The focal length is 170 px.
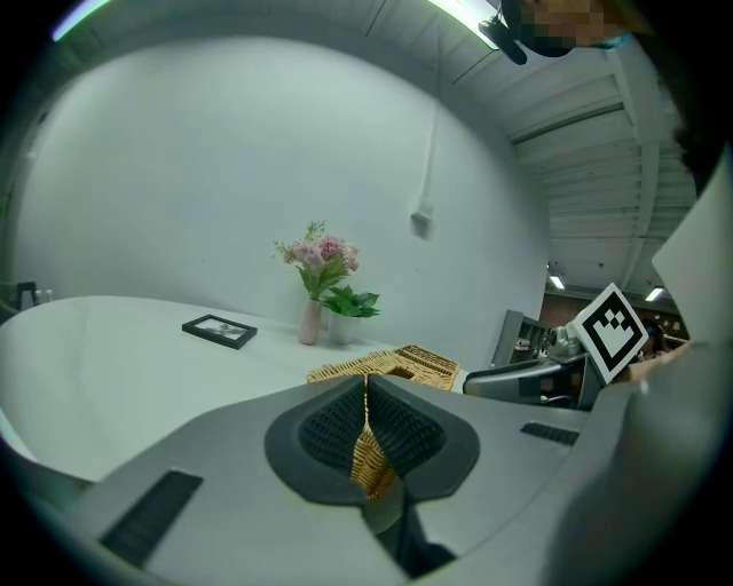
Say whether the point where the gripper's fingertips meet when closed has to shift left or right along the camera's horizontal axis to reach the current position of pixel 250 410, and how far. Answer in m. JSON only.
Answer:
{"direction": "left", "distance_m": 0.053}

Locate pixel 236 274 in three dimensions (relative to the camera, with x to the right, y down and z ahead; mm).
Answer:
(-462, -63, 523)

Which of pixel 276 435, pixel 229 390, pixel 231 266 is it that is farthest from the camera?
pixel 231 266

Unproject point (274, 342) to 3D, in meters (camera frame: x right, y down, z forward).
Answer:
(-0.252, 0.137, 0.423)

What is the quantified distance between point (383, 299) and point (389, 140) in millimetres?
780

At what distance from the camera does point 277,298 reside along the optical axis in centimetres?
58.8

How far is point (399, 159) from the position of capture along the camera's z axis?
28.06 inches

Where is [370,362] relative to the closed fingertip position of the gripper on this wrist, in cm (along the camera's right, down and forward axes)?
(-0.4, 5.3, 14.1)

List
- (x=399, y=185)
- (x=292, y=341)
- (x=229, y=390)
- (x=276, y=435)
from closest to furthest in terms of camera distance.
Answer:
(x=276, y=435) → (x=229, y=390) → (x=292, y=341) → (x=399, y=185)

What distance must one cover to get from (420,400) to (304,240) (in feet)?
1.364

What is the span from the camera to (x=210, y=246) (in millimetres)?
473

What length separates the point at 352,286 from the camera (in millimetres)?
696

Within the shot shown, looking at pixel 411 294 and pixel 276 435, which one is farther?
pixel 411 294

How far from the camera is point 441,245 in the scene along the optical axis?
0.866m

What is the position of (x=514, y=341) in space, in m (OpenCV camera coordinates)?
(1.220, 0.413, 1.159)

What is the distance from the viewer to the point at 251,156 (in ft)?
1.570

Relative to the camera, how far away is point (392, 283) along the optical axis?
0.768 m

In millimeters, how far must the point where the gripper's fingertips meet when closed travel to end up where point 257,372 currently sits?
296

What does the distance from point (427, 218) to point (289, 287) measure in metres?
0.680

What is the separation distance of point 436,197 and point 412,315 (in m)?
0.641

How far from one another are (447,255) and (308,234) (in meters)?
0.730

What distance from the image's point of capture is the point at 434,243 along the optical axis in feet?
2.768

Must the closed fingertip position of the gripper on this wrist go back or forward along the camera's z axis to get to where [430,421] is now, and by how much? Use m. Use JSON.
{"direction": "back", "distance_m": 0.056}

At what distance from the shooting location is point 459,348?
1036mm

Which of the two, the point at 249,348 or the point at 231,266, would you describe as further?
the point at 231,266

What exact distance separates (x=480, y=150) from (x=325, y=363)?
5.535ft

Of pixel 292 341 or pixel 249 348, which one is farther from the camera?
pixel 292 341
